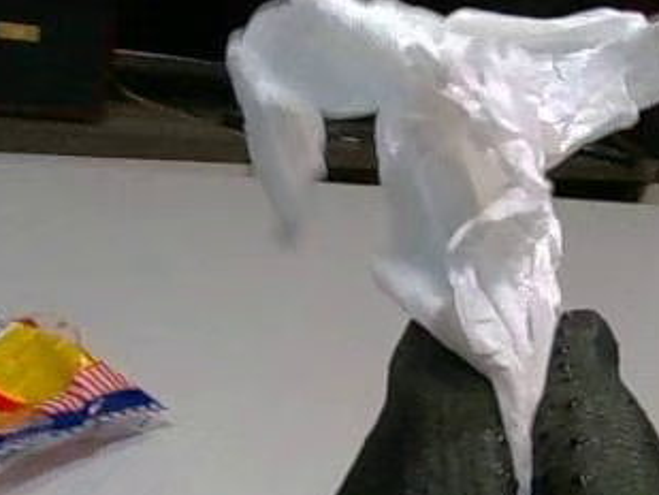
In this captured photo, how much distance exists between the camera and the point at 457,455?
0.206 feet

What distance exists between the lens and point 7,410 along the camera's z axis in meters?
0.33

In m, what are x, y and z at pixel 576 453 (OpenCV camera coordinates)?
(0.019, 0.016, 0.065)

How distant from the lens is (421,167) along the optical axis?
0.09 metres

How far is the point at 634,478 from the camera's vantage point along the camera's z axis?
0.06 m

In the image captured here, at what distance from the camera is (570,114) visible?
0.10 metres

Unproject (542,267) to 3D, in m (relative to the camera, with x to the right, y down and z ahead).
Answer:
(0.022, 0.002, 0.086)

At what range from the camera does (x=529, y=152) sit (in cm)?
9.2

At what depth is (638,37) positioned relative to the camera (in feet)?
0.36

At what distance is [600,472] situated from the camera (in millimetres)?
62

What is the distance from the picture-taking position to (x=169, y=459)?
357 mm

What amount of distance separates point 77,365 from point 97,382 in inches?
0.43

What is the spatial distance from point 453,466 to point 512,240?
3.0 cm

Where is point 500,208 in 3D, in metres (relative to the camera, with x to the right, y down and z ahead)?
(0.017, -0.004, 0.087)
